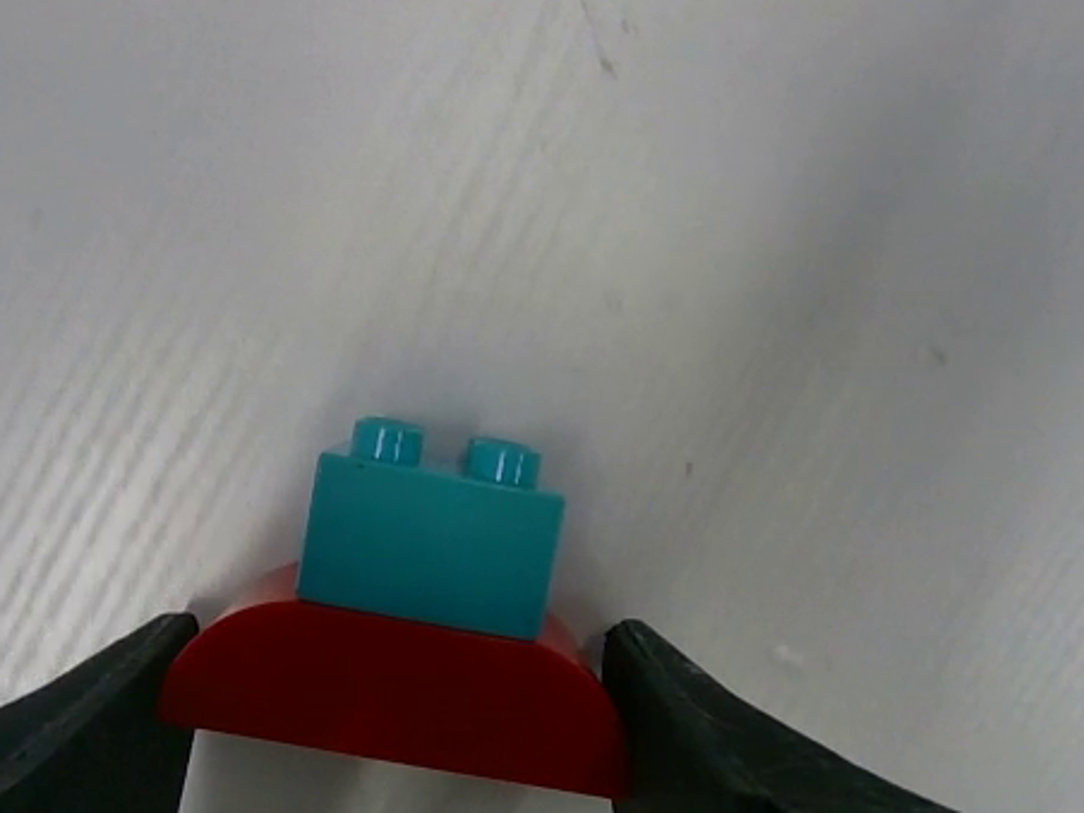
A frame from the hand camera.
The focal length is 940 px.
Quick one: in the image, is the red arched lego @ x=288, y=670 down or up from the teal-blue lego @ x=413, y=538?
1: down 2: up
1
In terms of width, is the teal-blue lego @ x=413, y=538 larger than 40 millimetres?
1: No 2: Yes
1
